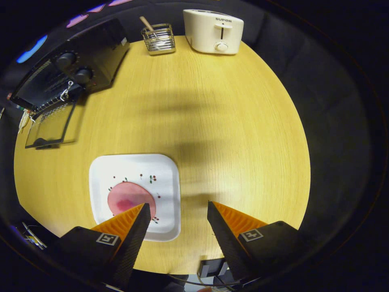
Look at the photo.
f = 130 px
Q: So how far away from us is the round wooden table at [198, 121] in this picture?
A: approximately 8.1 inches
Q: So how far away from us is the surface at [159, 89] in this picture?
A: approximately 8.6 inches
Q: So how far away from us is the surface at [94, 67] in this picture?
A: approximately 6.0 inches
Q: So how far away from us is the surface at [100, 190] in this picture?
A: approximately 6.8 inches
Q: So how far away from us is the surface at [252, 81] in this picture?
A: approximately 9.2 inches
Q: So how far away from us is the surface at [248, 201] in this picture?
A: approximately 7.2 inches
